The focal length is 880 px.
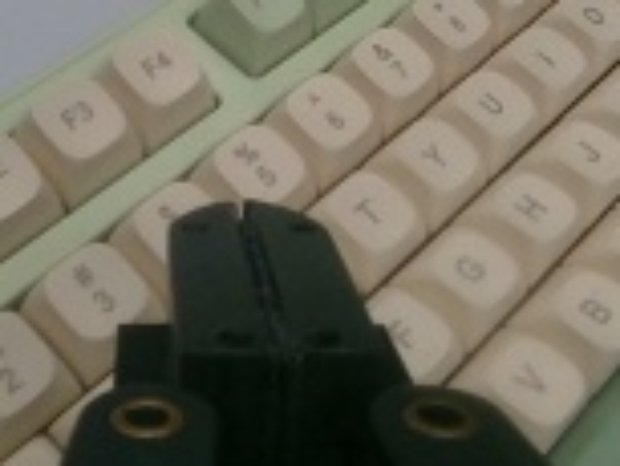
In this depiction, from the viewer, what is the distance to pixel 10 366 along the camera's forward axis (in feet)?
0.413

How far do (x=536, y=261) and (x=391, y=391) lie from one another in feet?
0.308

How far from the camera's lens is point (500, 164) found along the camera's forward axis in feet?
0.577

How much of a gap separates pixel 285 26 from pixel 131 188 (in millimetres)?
47

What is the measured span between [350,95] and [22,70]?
83 mm

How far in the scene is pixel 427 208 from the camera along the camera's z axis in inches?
6.49

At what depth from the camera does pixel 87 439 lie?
2.54 inches

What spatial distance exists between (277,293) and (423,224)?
0.082m

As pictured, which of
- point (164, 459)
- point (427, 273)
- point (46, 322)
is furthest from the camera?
point (427, 273)

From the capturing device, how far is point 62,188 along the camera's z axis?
0.147m

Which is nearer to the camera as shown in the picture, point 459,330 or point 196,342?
point 196,342

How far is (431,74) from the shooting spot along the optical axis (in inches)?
7.00

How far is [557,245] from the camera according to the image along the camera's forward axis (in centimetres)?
16.6

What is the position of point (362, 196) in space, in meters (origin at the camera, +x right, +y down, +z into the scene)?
(0.008, -0.006, 0.160)

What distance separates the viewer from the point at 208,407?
0.070 metres

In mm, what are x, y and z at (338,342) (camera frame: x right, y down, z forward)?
(2, 9, 78)

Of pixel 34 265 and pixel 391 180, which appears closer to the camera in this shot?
pixel 34 265

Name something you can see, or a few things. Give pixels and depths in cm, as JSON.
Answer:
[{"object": "keyboard", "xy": [540, 26], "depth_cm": 19.3}]
